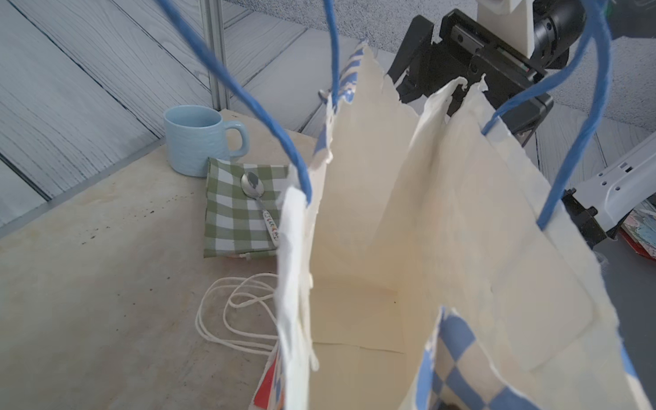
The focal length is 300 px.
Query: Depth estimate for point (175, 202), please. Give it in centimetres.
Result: It's roughly 49.4 centimetres from the lens.
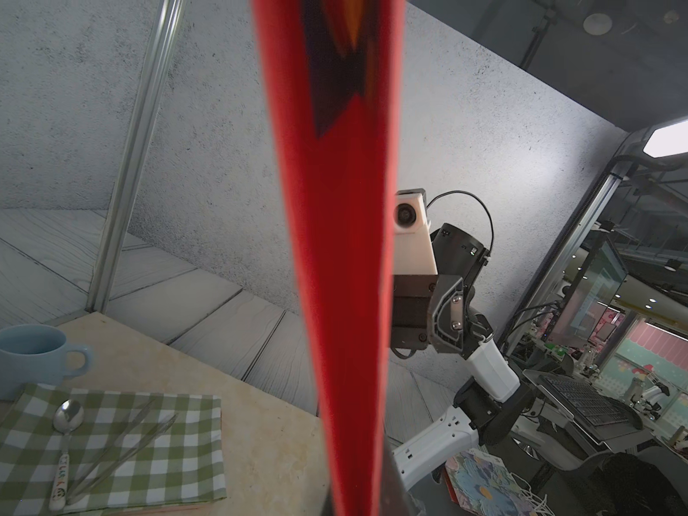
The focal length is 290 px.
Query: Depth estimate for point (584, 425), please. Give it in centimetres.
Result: It's roughly 53.1 centimetres from the lens.
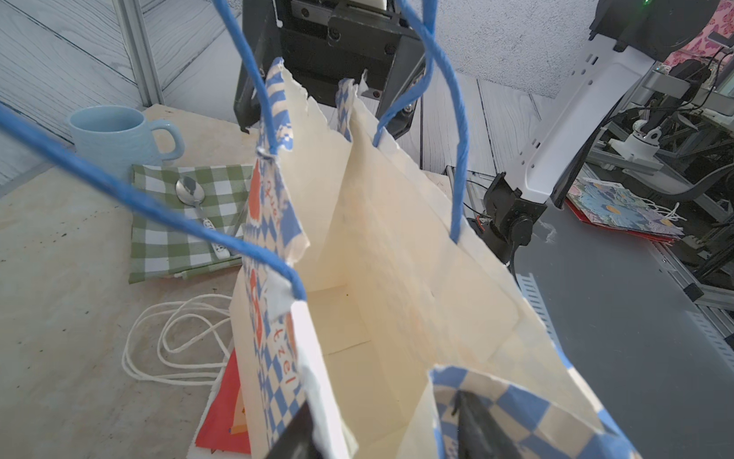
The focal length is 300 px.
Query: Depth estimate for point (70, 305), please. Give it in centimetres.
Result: It's roughly 34.0 centimetres from the lens.
